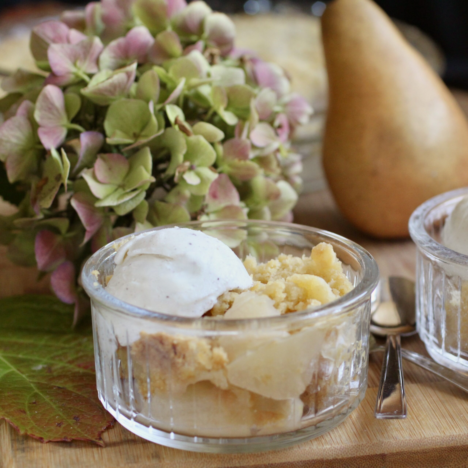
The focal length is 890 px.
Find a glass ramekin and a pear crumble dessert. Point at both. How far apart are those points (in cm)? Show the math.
Glass ramekin: at (262, 347), depth ≈ 27.9 cm
Pear crumble dessert: at (231, 361), depth ≈ 28.0 cm
Gap in the image plane ≈ 1.1 cm
Depth gap = 28.0 − 27.9 = 0.1 cm
Distance = √(gap in the image plane² + depth gap²) = √(1.1² + 0.1²) = 1.1 cm
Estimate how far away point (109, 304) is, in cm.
29.1
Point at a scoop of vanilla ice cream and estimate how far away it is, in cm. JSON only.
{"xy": [176, 272], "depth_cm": 30.8}
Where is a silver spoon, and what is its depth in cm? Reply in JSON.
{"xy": [392, 330], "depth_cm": 37.2}
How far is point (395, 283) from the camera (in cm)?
41.7
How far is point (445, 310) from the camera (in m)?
0.341
